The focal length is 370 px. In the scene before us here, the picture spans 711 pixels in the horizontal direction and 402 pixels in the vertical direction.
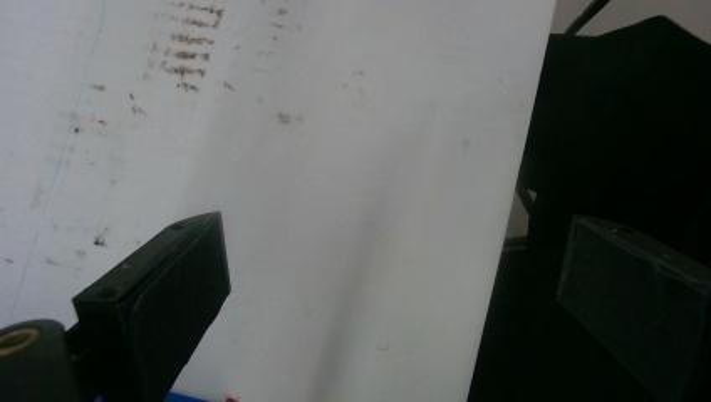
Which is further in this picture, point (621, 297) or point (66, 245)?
point (66, 245)

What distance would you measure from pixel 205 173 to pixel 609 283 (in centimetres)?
22.5

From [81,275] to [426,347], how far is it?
22.7 centimetres

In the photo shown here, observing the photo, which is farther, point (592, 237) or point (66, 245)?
point (66, 245)

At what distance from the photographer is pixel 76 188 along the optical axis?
23.5cm

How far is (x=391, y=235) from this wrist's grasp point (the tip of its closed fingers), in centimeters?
12.8

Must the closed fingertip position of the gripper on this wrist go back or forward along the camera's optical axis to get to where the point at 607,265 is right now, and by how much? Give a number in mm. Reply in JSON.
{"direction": "back", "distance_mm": 34}

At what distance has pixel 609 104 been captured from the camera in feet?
1.137

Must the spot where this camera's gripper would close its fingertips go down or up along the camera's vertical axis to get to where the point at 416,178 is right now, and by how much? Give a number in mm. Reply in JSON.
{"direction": "up", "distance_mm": 23}

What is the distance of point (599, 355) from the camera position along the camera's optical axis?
0.319m

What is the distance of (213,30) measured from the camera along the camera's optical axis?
245 millimetres

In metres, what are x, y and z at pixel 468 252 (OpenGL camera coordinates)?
(0.075, -0.034, -0.242)

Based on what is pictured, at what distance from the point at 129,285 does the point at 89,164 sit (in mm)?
228

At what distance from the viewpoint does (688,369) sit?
0.201ft

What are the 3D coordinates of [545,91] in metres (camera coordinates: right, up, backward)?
(0.190, 0.111, -0.363)

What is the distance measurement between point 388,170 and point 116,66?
19.4cm

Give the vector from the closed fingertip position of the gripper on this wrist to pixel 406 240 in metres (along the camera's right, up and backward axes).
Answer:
(0.024, -0.018, -0.127)

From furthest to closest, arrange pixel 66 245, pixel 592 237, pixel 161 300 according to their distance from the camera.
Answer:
pixel 66 245 → pixel 592 237 → pixel 161 300

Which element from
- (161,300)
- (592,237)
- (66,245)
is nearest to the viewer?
(161,300)

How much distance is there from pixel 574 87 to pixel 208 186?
1.141ft

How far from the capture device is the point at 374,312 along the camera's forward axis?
0.237 m

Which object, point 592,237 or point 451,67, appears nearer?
point 592,237

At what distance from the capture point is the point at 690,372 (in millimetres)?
61

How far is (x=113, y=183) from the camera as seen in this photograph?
0.775ft

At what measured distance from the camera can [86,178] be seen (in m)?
0.236

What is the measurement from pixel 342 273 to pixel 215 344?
93 mm

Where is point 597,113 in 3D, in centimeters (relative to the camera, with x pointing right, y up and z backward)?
(23.4, 8.6, -35.0)
